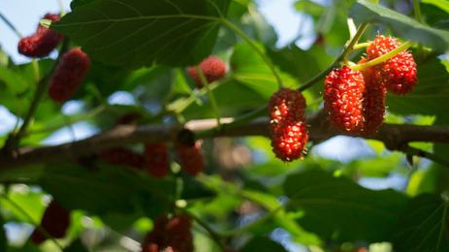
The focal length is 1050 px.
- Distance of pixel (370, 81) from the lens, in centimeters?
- roughly 30.8 centimetres
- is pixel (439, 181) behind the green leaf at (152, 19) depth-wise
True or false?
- true
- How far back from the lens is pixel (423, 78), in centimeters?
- roughly 36.5 centimetres
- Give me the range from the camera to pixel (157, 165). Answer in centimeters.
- roughly 40.0 centimetres
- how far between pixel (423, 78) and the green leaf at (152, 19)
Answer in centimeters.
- roughly 9.7 centimetres
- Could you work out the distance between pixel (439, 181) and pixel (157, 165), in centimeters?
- roughly 13.6 centimetres
